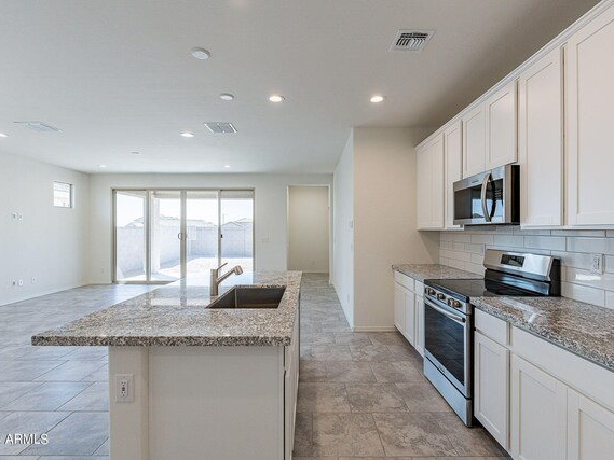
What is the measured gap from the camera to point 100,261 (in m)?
7.42

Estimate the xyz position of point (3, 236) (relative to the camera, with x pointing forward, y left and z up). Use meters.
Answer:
(5.41, 5.26, -0.11)

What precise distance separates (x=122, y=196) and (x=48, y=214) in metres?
1.49

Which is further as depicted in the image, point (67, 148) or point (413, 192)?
point (67, 148)

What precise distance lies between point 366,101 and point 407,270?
6.17 feet

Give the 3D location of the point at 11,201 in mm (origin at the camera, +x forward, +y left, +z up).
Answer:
(5530, 5249, 500)

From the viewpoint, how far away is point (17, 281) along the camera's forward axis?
5671 millimetres

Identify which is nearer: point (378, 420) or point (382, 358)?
point (378, 420)

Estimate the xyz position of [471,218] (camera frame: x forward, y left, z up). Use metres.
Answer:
(2.53, -1.40, 0.10)

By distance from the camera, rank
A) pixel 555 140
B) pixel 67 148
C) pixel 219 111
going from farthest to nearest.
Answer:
pixel 67 148, pixel 219 111, pixel 555 140

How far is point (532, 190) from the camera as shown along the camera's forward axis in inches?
72.2

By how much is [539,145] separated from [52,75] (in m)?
3.84

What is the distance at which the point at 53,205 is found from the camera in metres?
6.44

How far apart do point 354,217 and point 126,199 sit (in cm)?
617

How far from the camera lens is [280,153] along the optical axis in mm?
5326

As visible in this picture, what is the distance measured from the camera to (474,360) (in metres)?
1.93

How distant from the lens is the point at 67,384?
106 inches

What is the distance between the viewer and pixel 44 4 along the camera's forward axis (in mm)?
1866

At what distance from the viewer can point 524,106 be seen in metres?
1.89

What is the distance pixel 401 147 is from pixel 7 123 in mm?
5047

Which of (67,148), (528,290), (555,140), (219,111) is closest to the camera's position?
(555,140)

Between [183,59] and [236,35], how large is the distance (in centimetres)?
59
